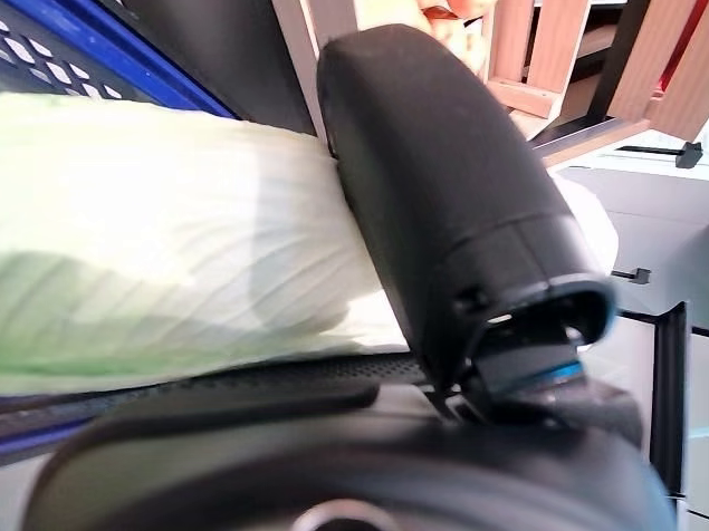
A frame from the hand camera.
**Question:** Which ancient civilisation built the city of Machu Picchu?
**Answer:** The Inca built Machu Picchu, in what is now Peru.

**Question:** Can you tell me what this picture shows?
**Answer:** A black gripper is up close against a large, pale green and white vegetable that looks like a cabbage, with a blue crate and wooden slats nearby.

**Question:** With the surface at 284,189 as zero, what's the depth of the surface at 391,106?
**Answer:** approx. -0.8 inches

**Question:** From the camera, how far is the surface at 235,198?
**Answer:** approx. 3.2 inches

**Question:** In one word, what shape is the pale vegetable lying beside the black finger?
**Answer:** Oblong

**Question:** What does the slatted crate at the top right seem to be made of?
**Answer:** It seems to be made of wood.

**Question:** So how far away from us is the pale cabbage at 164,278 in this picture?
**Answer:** approx. 3.0 inches

